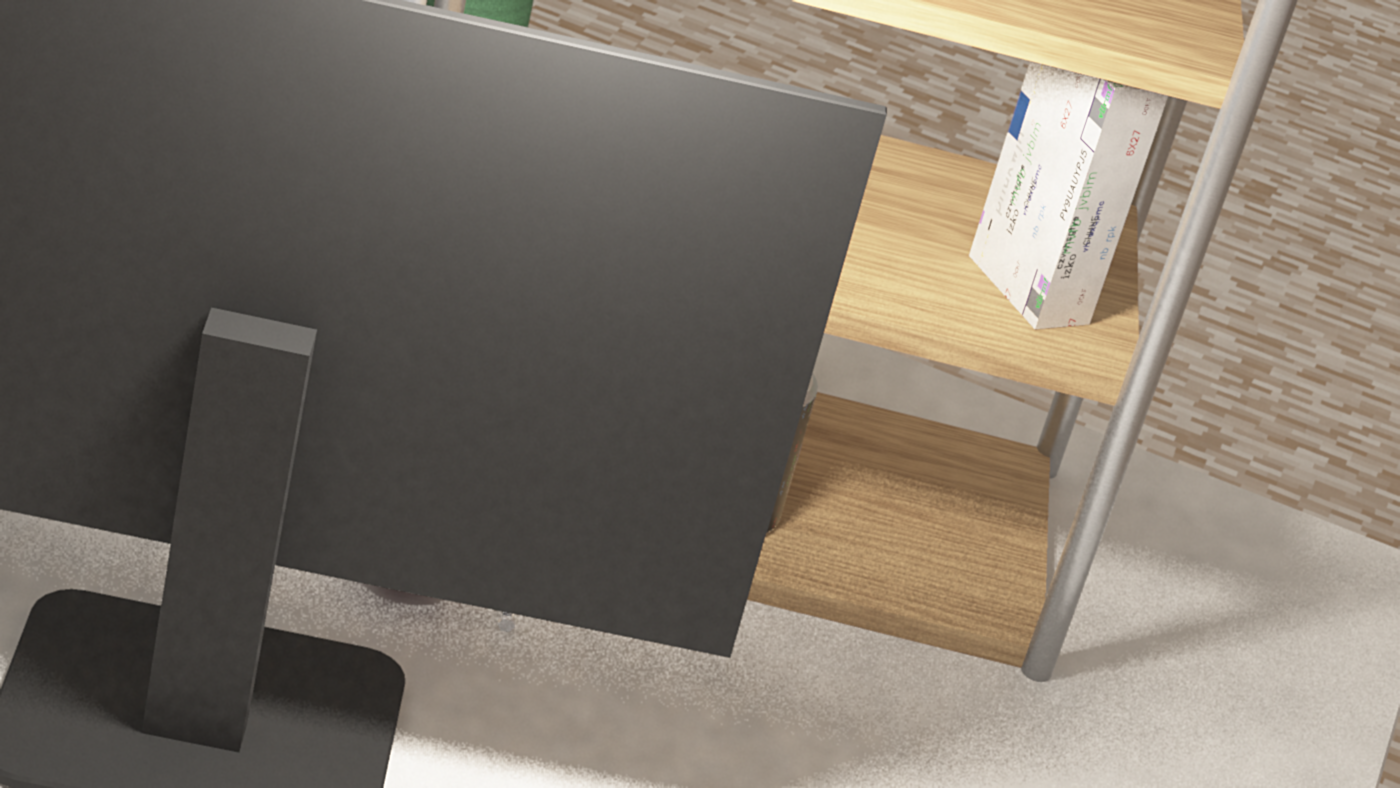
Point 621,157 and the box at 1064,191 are 0.4 m apart.
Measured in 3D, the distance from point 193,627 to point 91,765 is 0.1 m.
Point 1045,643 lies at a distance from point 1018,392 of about 1.5 m.
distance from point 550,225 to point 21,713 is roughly 0.4 m
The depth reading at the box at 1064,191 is 1.8 m.
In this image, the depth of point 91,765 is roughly 1.7 m.
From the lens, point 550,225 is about 1.5 m away.
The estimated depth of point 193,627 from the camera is 1.6 m.
